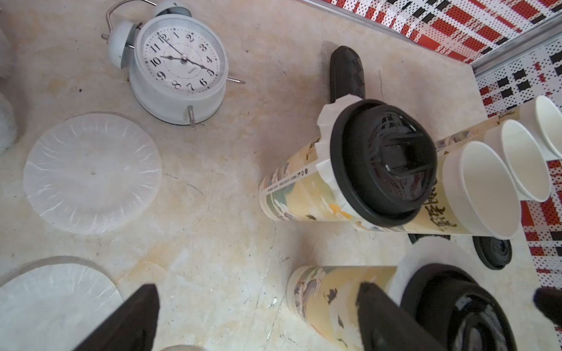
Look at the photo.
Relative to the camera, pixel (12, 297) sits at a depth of 0.20 m.
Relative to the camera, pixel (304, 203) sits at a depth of 0.23 m.
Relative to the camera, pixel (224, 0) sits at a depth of 0.37 m.
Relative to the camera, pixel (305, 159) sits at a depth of 0.23 m.
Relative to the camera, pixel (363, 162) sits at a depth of 0.17 m.
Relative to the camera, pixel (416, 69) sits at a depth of 0.58 m.
